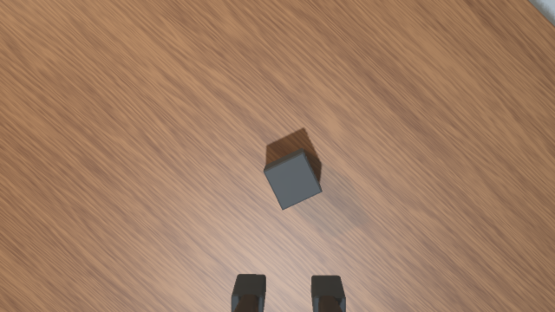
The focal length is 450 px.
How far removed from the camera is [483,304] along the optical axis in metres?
0.47

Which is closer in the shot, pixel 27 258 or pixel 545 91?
pixel 545 91

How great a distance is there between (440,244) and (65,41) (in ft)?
1.42

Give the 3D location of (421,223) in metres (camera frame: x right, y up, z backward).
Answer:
(0.147, -0.069, -0.457)

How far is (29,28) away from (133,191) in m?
0.19

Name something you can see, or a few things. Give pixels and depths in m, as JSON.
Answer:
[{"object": "cube", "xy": [292, 178], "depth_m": 0.414}]

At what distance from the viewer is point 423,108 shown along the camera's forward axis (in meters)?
0.44

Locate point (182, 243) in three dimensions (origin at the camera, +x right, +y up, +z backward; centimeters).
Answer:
(-10.0, -9.2, -46.8)

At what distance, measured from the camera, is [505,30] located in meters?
0.43

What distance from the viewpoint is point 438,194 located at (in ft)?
1.49

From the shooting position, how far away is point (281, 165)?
16.24 inches

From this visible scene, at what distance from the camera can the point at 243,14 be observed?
0.44 metres

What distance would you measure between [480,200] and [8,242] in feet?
1.62

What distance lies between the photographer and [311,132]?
0.45m

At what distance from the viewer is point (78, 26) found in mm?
444

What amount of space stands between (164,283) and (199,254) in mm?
50
